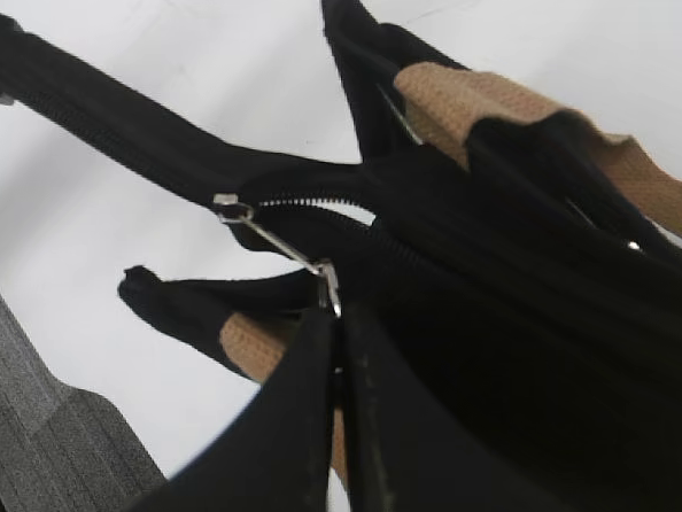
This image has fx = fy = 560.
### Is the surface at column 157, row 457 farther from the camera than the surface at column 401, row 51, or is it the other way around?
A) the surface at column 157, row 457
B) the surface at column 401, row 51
A) the surface at column 157, row 457

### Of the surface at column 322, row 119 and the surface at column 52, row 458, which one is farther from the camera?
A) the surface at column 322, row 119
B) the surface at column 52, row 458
B) the surface at column 52, row 458

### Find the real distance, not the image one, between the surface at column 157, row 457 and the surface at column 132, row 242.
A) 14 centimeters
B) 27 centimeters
A) 14 centimeters

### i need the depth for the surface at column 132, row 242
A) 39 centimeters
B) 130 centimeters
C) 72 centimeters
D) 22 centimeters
A) 39 centimeters

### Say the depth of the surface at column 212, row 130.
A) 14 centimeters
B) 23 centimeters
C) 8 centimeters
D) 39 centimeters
D) 39 centimeters

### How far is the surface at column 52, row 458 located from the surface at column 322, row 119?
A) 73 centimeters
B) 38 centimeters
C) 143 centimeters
C) 143 centimeters

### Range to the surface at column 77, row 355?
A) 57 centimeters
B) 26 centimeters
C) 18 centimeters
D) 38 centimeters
D) 38 centimeters

